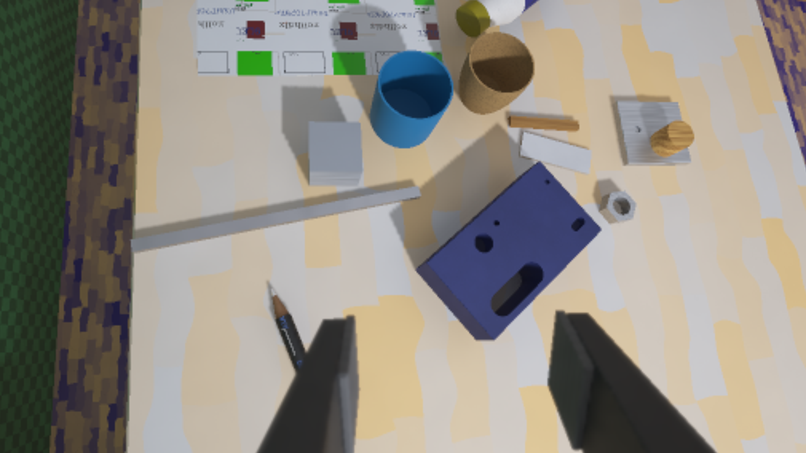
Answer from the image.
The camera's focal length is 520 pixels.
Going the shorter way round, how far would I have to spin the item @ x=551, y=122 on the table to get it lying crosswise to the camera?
~0°

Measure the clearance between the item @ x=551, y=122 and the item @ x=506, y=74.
~1.1 centimetres

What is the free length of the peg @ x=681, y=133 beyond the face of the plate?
~2.5 centimetres

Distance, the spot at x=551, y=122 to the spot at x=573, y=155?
~3.6 centimetres

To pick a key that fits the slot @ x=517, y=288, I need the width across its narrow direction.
~1.8 centimetres

